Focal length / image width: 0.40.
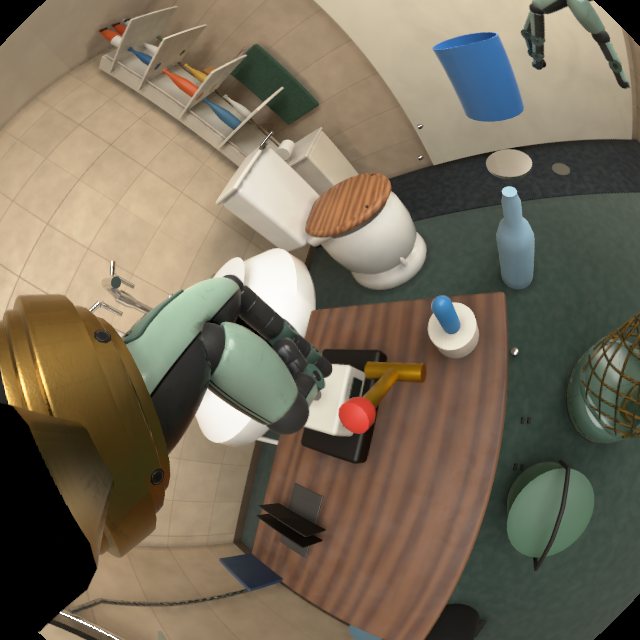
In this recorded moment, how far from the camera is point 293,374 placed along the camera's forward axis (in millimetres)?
116

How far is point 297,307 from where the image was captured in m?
0.604

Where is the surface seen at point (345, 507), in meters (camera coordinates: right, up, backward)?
(0.041, -0.299, -0.327)

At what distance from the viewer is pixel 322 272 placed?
2.000 metres

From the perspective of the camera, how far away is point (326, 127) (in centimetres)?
162.0

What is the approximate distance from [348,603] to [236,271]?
0.784 meters

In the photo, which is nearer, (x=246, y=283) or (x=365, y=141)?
(x=246, y=283)

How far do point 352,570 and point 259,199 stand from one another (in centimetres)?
134.1

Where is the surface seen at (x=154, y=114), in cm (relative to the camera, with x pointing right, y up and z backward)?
(-110.9, 137.7, -103.8)

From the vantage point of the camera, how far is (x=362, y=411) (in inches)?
7.30

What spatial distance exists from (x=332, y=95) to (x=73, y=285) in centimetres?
202.4

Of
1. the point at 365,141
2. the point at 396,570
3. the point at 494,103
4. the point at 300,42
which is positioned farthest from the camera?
the point at 365,141

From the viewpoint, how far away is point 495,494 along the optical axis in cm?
69.9

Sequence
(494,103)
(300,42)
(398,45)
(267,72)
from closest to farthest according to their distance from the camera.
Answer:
(494,103), (398,45), (300,42), (267,72)

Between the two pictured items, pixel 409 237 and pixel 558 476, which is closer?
pixel 558 476

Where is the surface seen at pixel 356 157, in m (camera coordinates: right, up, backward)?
(0.312, 1.389, -1.848)

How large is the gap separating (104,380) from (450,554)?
15.85 inches

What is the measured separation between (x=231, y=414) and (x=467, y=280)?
127.1cm

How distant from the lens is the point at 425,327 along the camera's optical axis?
38.0 cm

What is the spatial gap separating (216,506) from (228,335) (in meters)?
1.871

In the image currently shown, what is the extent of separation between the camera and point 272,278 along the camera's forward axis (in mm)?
635

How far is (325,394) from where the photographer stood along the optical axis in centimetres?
34.6

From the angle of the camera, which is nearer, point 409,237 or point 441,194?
point 409,237
